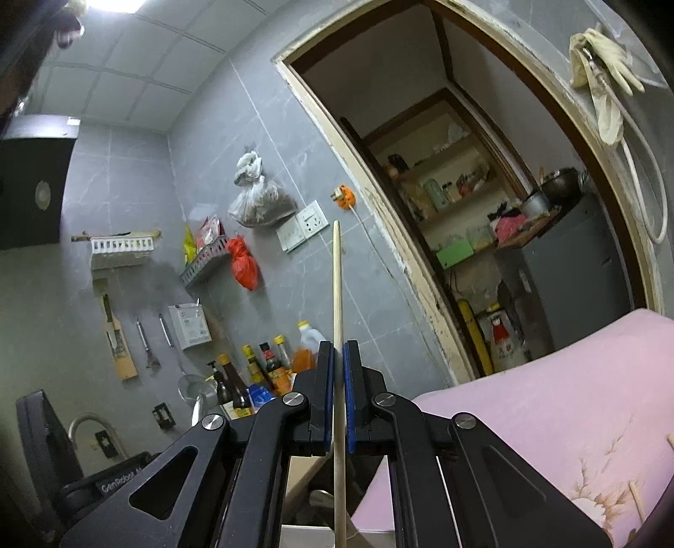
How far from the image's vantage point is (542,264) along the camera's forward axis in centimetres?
74.2

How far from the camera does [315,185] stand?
73.3cm

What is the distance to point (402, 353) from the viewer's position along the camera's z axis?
2.216 feet

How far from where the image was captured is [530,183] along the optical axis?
1.269 meters

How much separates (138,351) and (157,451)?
33.3cm

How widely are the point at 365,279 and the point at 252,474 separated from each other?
666mm

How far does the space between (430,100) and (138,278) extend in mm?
2197

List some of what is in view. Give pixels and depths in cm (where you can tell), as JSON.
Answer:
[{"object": "pink floral cloth", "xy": [547, 404]}, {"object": "wall rack", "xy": [122, 246], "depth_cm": 63.8}, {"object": "pale wooden chopstick", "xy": [337, 278]}]

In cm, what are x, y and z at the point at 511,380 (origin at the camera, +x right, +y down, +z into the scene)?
(27.8, 15.5, 31.4)

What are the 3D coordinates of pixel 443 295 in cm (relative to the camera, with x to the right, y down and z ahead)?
(31.5, 3.9, 70.0)

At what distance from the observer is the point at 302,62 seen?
802 millimetres

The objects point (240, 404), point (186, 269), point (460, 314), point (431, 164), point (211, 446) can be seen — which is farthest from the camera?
point (431, 164)

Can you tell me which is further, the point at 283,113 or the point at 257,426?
the point at 283,113

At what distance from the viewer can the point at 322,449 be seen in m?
0.064

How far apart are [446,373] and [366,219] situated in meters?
0.474

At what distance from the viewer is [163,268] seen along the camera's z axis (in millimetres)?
870

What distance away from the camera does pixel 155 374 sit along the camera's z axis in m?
0.664

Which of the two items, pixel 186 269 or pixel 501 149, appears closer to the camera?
pixel 186 269
